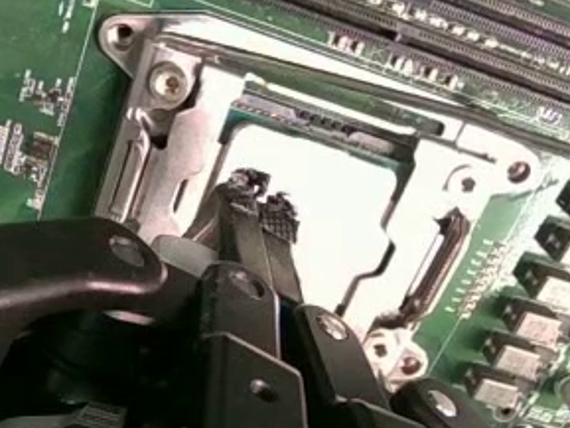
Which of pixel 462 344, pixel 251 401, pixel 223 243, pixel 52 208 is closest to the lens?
pixel 251 401

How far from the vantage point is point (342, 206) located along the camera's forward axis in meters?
0.179

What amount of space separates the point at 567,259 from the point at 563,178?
19 millimetres

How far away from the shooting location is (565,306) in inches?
7.71

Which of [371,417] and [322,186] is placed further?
[322,186]

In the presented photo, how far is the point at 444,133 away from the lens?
0.180 metres

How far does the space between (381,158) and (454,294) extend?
0.044m

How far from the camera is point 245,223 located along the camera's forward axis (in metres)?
0.163

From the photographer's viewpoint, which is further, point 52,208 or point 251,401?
point 52,208

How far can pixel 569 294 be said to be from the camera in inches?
7.66

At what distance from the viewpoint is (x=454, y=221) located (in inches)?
7.37

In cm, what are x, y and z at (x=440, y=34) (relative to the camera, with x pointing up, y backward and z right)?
(3.7, -17.1, 3.2)

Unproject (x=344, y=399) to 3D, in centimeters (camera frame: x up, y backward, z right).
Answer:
(-2.6, -10.8, 0.8)

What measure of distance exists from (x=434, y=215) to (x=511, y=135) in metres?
0.024

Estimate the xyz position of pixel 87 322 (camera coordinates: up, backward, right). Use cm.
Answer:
(-1.5, -10.4, -2.7)

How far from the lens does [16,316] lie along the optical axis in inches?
3.63

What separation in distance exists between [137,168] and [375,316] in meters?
0.068

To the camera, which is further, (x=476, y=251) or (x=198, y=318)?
(x=476, y=251)

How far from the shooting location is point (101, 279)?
10.4cm

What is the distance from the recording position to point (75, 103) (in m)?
0.169

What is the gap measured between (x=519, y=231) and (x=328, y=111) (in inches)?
2.24

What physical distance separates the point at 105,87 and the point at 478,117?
0.081 meters

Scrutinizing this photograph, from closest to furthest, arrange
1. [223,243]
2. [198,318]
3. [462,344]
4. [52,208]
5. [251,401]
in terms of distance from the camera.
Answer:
[251,401], [198,318], [223,243], [52,208], [462,344]
